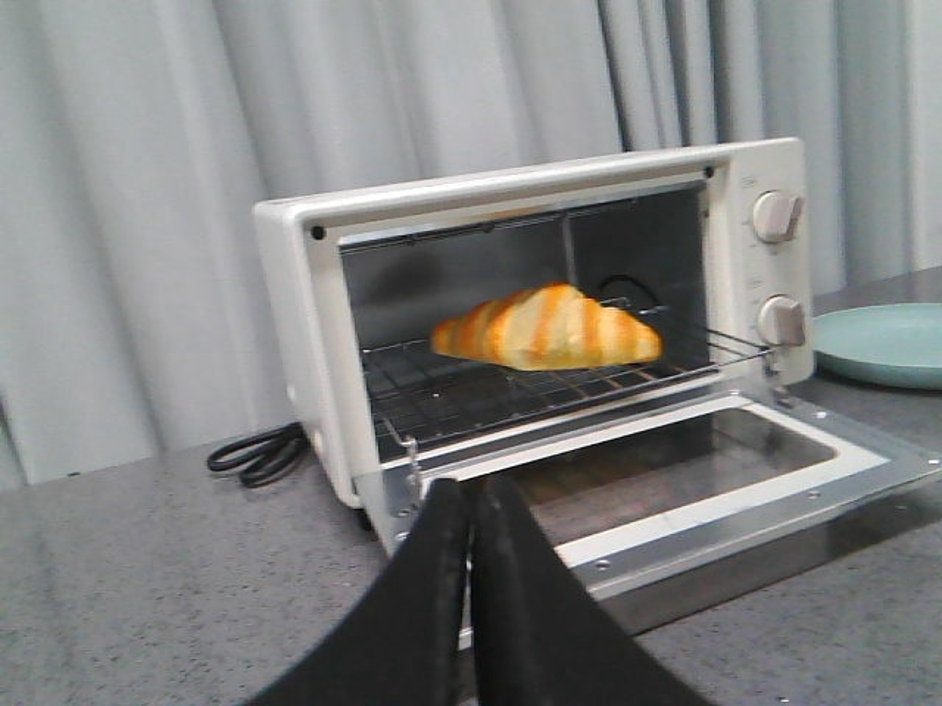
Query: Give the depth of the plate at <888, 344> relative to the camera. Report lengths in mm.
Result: approx. 662 mm
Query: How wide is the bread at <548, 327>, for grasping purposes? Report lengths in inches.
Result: approx. 2.1 in
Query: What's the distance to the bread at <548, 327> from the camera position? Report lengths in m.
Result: approx. 0.461 m
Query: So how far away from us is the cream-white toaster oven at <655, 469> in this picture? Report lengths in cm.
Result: approx. 48.5 cm
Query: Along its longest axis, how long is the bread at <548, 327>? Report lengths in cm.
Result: approx. 14.3 cm
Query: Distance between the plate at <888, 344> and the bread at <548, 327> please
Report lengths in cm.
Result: approx. 38.5 cm
